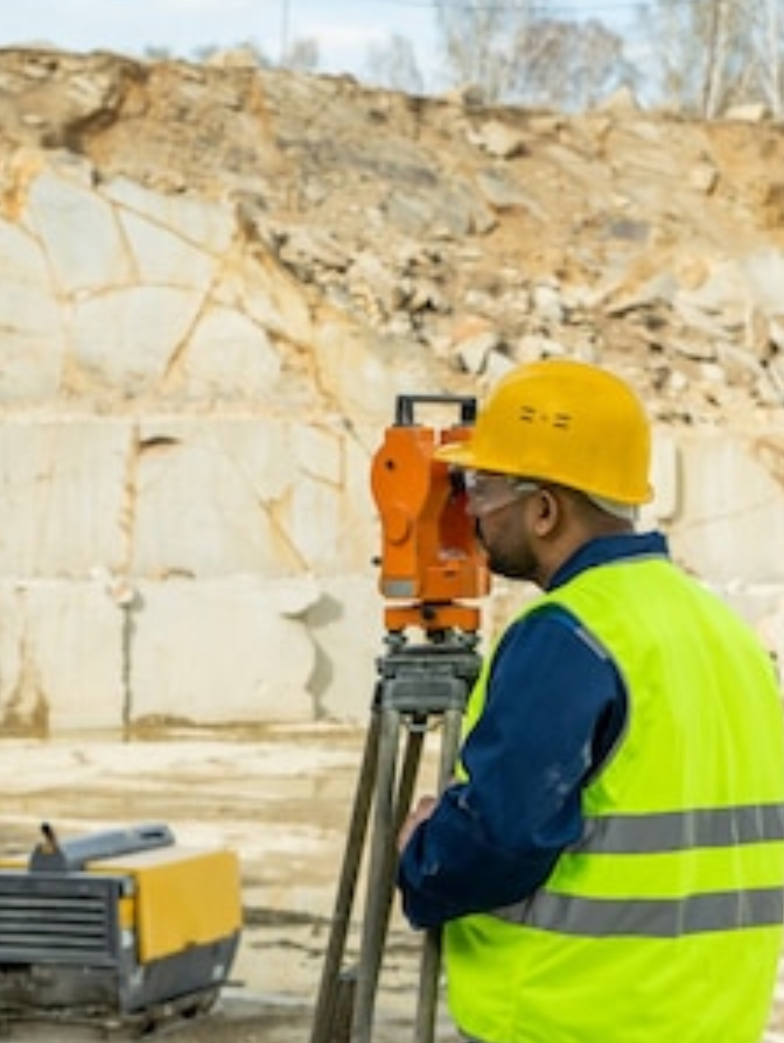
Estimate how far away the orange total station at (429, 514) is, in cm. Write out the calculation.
Endpoints: (417, 393), (436, 636)
Actual span ≈ 30.4 cm
Span in pixels = sqrt((436 - 417)^2 + (636 - 393)^2) = 244 px
Focal length ≈ 2670 px
Depth = focal length * actual span / span in pixels = 2670 * 30.4 / 244 = 332.7 cm
